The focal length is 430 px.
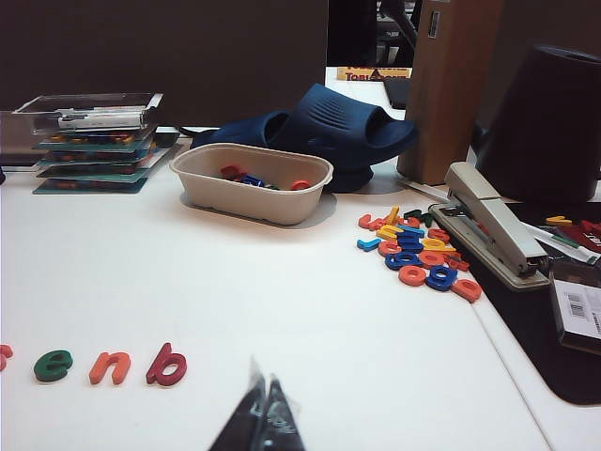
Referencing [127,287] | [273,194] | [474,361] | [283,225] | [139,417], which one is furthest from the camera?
[283,225]

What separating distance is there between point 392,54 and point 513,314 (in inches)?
121.41

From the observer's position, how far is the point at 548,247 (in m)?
0.428

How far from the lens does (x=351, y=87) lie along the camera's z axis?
43.19 inches

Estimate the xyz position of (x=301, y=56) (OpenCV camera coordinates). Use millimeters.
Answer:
(-6, -257, 659)

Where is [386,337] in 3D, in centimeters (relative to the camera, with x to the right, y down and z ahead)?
(6.1, 8.6, 32.4)

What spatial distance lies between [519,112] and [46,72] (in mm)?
678

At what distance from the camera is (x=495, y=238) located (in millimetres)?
401

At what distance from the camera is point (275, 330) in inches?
12.97

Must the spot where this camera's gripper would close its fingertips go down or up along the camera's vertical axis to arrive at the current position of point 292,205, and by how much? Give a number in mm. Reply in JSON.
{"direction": "up", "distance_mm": 57}

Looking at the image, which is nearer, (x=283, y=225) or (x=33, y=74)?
(x=283, y=225)

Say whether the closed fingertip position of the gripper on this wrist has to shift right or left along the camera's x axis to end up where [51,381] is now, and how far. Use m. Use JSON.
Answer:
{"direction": "left", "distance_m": 0.159}

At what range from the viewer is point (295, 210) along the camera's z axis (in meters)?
0.457

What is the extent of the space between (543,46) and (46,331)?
1.952ft

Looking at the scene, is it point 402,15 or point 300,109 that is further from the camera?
point 402,15

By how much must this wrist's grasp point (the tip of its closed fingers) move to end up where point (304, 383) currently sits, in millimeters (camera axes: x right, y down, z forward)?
(8, 69, 190)

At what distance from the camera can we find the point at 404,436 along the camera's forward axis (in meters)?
0.253

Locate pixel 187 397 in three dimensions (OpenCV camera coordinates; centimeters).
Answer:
(-7.6, 11.1, 27.5)

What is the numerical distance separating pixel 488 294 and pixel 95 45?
0.636 metres

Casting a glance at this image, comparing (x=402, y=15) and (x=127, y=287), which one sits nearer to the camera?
(x=127, y=287)

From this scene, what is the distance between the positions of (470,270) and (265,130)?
31.4 cm

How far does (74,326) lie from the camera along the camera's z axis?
1.080 ft

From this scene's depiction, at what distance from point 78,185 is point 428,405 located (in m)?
0.485

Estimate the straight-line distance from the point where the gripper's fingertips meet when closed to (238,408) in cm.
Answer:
19.1

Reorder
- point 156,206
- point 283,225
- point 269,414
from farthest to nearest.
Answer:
1. point 156,206
2. point 283,225
3. point 269,414

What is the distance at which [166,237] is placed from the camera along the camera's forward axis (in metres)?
0.448

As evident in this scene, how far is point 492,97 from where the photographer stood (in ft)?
2.204
